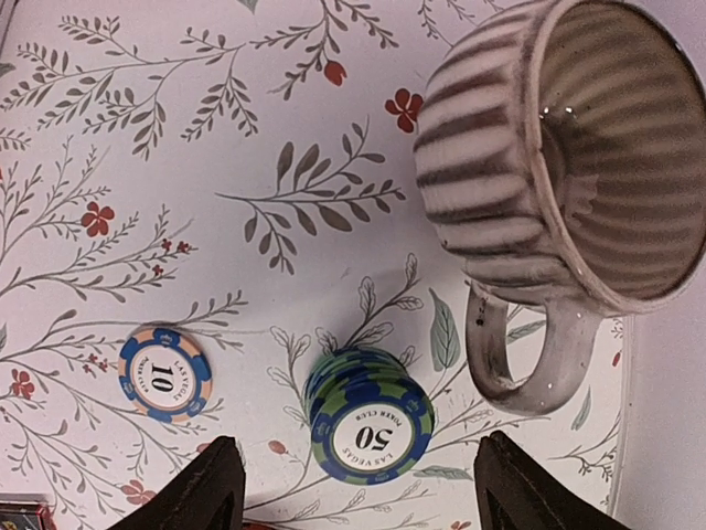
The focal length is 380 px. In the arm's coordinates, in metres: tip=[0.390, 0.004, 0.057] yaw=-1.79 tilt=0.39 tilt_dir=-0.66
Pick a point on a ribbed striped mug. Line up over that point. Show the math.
Ribbed striped mug: at (559, 148)
Going straight down, the gripper lands at: (351, 429)
Error right in the image ≈ 0.096 m
Error up in the image ≈ 0.094 m
Image right, in the arm's axes = (cos(yaw), sin(yaw)) = (cos(-1.79), sin(-1.79)) = (-0.217, -0.976)
Image up, in the arm's axes = (-sin(yaw), cos(yaw)) = (0.976, -0.217)
Move = error right × image right + error up × image up = 0.096 × (-0.217, -0.976) + 0.094 × (0.976, -0.217) = (0.071, -0.114) m
Goal = tip + move = (0.390, 0.004) + (0.071, -0.114) = (0.461, -0.110) m
Length of the move = √(0.071² + (-0.114)²) = 0.134 m
Lined up before moving (within 0.02 m)? 0.134 ≥ 0.02, so no
